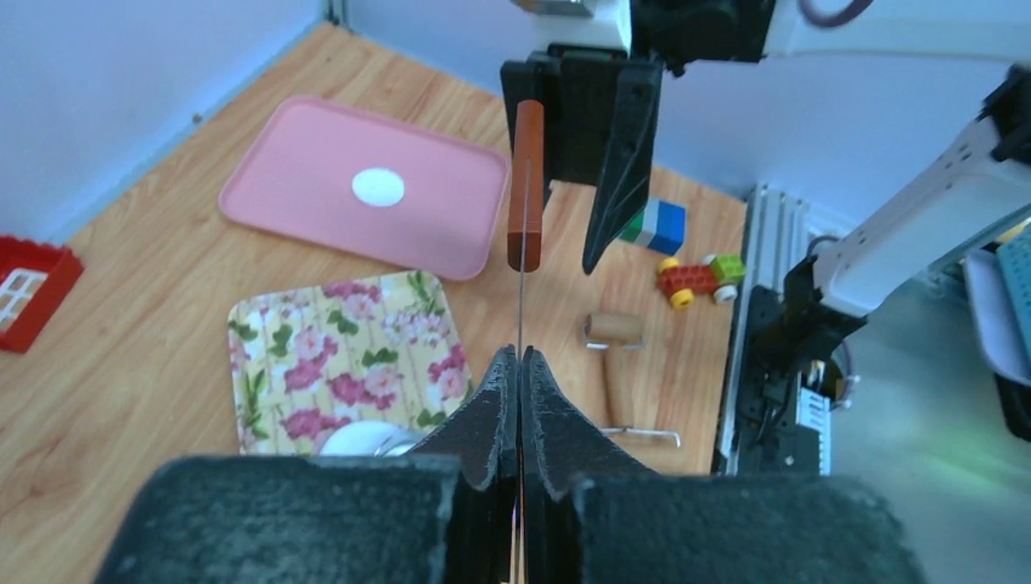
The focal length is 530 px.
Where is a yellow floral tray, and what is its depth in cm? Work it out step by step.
Pixel: (345, 349)
Endpoints: (234, 382), (462, 347)
Apparent span = sqrt((462 - 234)**2 + (382 - 347)**2) = 231 px
Real span ~ 21.7 cm
Depth = focal length * real span / apparent span = 530 * 21.7 / 231 = 49.8 cm
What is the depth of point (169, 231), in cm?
55.8
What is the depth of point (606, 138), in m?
0.34
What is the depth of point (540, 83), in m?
0.32
